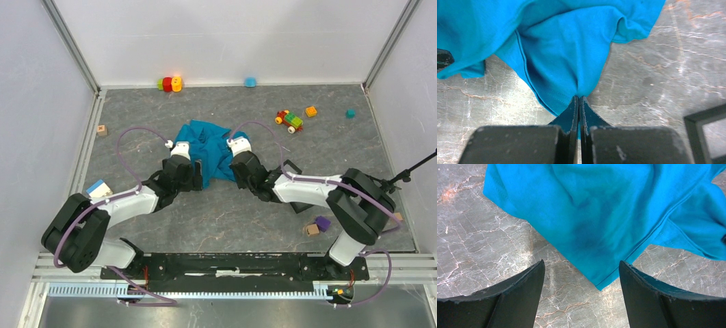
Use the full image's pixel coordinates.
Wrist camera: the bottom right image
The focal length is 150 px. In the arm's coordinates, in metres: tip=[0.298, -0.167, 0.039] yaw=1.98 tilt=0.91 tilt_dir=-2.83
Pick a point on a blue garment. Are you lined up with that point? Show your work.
Blue garment: at (590, 215)
Spot straight below the gripper: (579, 263)
Gap right in the picture ≈ 0.011 m
Gap up in the picture ≈ 0.054 m
Picture right, in the arm's axes = (cos(yaw), sin(yaw)) = (cos(1.98), sin(1.98)) = (-0.398, 0.917)
Picture up, in the arm's axes = (-sin(yaw), cos(yaw)) = (-0.917, -0.398)
Move = gap right · picture right + gap up · picture up = 0.011 · (-0.398, 0.917) + 0.054 · (-0.917, -0.398) = (-0.054, -0.011) m
Goal = tip + move = (0.298, -0.167) + (-0.054, -0.011) = (0.244, -0.178) m
Distance to move = √((-0.054)² + (-0.011)²) = 0.055 m
Lined up (within 0.02 m)? 0.055 ≥ 0.02, so no
